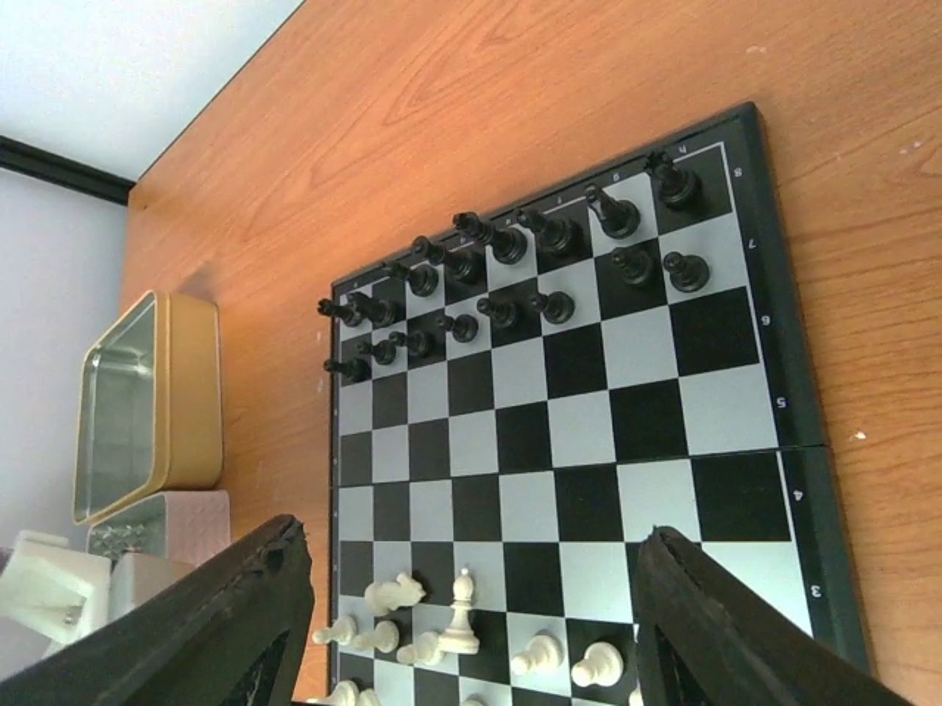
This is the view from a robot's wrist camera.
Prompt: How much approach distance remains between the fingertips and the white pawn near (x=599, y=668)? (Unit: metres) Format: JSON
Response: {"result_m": 0.07}

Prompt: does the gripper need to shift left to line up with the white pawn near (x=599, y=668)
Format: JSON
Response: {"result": false}

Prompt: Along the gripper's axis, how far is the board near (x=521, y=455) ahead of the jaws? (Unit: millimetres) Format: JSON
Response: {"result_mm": 154}

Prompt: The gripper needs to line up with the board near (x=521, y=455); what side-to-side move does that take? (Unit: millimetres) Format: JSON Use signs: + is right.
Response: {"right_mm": 21}

